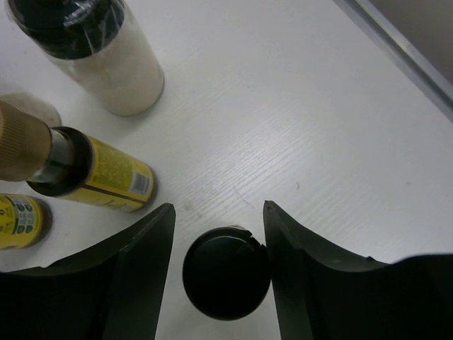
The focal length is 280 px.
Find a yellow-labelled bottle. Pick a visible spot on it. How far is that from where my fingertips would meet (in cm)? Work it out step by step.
Where the fingertips would meet: at (218, 208), depth ≈ 14.9 cm
Yellow-labelled bottle: at (25, 216), depth ≈ 21.1 cm
Forward = object depth − fingertip depth = 21.1 − 14.9 = 6.2 cm
Right of the fingertips ≈ -15.0 cm
Down from the fingertips ≈ 1.4 cm
Total distance = √(forward² + right² + down²) = √(6.2² + (-15.0)² + 1.4²) = 16.3 cm
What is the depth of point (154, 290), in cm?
10.9
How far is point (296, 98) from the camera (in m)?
0.251
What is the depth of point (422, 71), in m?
0.255
